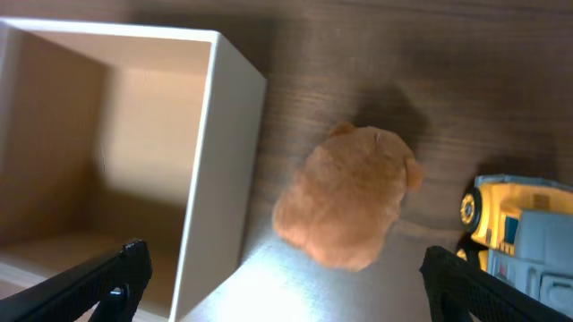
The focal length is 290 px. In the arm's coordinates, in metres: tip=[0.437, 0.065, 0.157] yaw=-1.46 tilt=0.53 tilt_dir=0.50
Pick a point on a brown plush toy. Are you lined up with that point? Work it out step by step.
Brown plush toy: pixel (345, 206)
Going straight down, the gripper lands at: (314, 223)
Offset right in the picture ~ 0.019 m
Offset up in the picture ~ 0.013 m
Picture right, in the arm's axes = (cos(yaw), sin(yaw)) = (cos(-1.46), sin(-1.46)) = (0.111, -0.994)
Picture up, in the arm's axes = (-sin(yaw), cos(yaw)) = (0.994, 0.111)
Move = offset right * picture right + offset up * picture up = 0.019 * (0.111, -0.994) + 0.013 * (0.994, 0.111) = (0.015, -0.017) m
Goal = tip + move = (0.437, 0.065) + (0.015, -0.017) = (0.452, 0.048) m
Length of the move = sqrt(0.015**2 + (-0.017)**2) = 0.023 m
Lined up (within 0.02 m)? 0.023 >= 0.02, so no
